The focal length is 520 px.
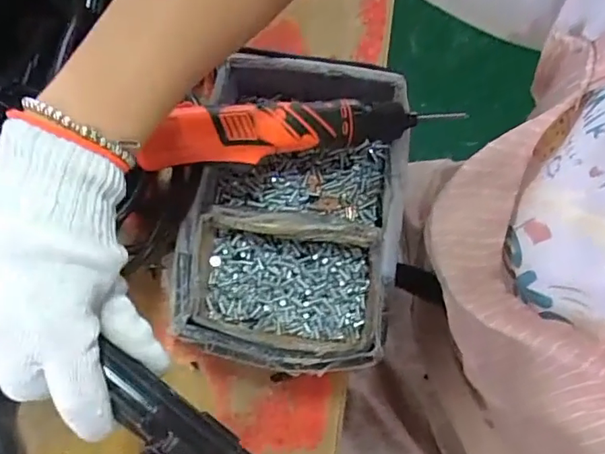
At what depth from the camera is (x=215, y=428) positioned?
287 mm

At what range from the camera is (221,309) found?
44.9cm

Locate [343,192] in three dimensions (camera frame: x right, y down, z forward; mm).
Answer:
(38, -31, 481)

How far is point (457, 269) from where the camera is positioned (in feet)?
0.94

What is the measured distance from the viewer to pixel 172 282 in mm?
411

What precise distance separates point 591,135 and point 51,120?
9.91 inches

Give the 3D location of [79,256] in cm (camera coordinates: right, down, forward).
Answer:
(-10.6, 1.4, 24.8)

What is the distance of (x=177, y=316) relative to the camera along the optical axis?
405 millimetres

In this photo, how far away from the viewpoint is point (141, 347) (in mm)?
288

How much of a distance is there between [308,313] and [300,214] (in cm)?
8.7

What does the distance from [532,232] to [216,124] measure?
0.782 feet

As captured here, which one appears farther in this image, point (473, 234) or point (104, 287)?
point (473, 234)

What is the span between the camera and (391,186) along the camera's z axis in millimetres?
439

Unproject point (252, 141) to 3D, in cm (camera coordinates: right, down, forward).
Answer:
(-3.9, -6.7, 40.6)

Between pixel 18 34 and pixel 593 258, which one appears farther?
pixel 18 34

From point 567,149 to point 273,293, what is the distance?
27.1 cm

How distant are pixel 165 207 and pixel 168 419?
259 mm

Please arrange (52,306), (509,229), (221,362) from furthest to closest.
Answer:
(221,362)
(509,229)
(52,306)

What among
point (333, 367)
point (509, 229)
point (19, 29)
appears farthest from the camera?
point (19, 29)

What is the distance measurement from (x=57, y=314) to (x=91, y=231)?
0.138ft

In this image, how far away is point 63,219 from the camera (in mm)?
250

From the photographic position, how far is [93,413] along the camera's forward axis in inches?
10.14

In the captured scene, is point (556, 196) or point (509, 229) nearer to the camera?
point (556, 196)
